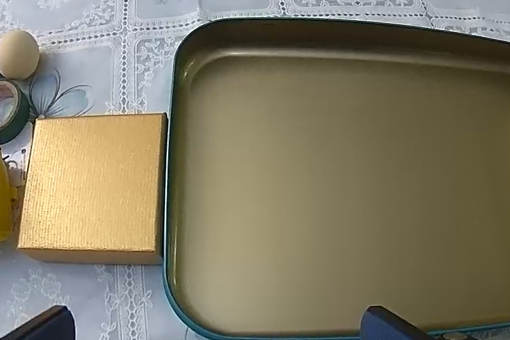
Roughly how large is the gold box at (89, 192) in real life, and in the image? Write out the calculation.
Actual size ≈ 8.8 cm
Endpoints: (87, 263), (93, 116)
Size in pixels = √((93 - 87)² + (263 - 116)²) = 147 px
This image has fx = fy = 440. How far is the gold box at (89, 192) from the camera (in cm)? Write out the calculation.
Distance = focal length · actual size / size in pixels = 440 · 8.8 / 147 = 26.3 cm
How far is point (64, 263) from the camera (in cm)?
26.6
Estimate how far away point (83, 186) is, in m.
0.246
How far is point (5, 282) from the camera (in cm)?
26.6
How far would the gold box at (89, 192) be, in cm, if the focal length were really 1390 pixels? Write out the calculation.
Distance = focal length · actual size / size in pixels = 1390 · 8.8 / 147 = 83.2 cm
